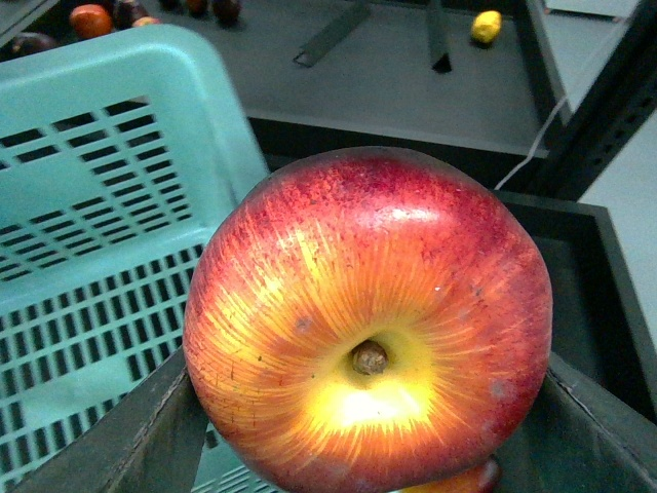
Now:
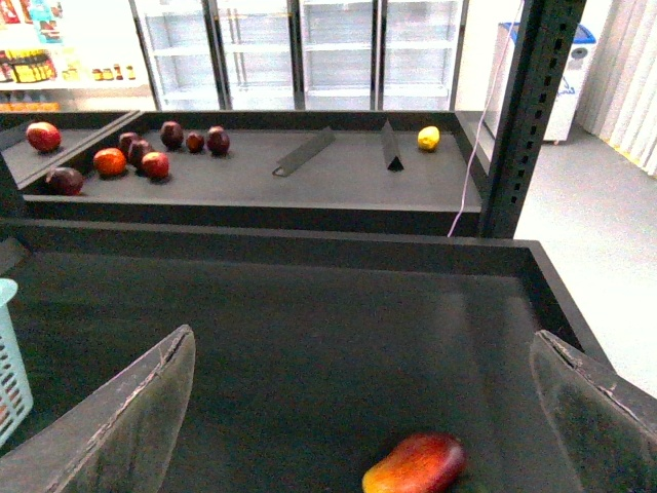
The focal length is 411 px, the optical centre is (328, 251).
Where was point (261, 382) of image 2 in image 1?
hidden
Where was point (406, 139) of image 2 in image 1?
[455, 21]
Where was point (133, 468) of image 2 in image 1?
on the gripper
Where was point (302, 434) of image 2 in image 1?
hidden
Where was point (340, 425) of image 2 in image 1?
hidden
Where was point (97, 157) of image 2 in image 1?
[73, 16]
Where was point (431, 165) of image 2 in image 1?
[484, 69]
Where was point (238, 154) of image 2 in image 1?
[251, 25]
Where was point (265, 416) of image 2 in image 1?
hidden
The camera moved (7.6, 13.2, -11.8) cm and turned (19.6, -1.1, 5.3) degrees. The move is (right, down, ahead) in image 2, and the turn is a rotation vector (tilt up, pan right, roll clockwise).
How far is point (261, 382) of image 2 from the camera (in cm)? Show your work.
In image 1: hidden, so can't triangulate
Estimated depth: about 58.8 cm
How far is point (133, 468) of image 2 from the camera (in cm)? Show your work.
In image 1: it moves with the camera, so can't triangulate
Estimated depth: about 7.4 cm
